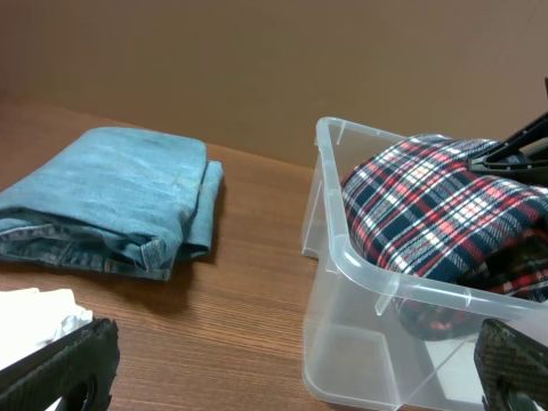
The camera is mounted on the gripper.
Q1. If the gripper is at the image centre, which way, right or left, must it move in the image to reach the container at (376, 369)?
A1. right

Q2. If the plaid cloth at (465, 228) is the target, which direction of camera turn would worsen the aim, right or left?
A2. left

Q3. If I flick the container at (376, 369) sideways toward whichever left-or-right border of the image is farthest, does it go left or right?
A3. left

